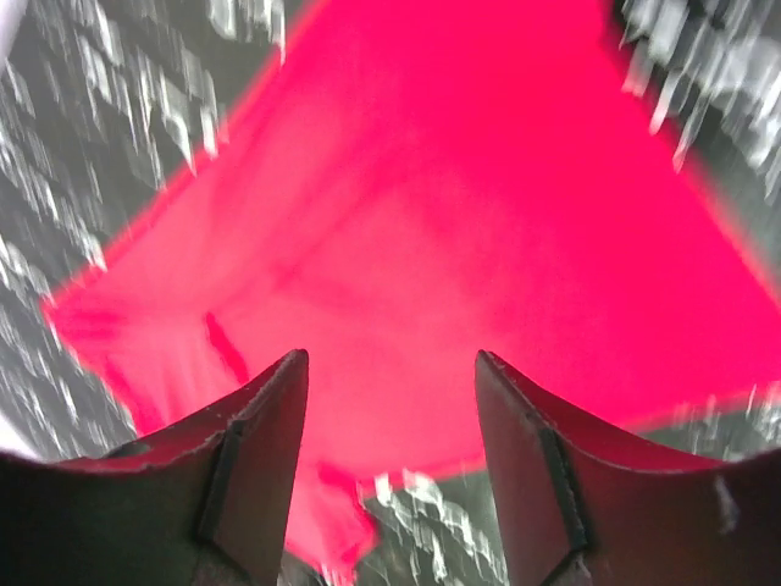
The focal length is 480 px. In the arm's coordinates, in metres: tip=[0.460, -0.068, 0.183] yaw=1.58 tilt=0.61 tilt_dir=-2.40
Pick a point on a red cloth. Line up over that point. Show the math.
Red cloth: pixel (446, 186)
Spot straight below the gripper: (511, 222)
Offset right in the image ≈ -0.043 m
Offset up in the image ≈ 0.018 m
Image right, in the arm's axes = (cos(yaw), sin(yaw)) = (cos(1.58), sin(1.58)) = (-0.009, 1.000)
Image up, in the arm's axes = (-sin(yaw), cos(yaw)) = (-1.000, -0.009)
Move = offset right × image right + offset up × image up = -0.043 × (-0.009, 1.000) + 0.018 × (-1.000, -0.009) = (-0.018, -0.043) m
Goal = tip + move = (0.460, -0.068) + (-0.018, -0.043) = (0.442, -0.111) m
Length of the move = √((-0.018)² + (-0.043)²) = 0.047 m
Lined up already (within 0.02 m)? 0.047 ≥ 0.02, so no
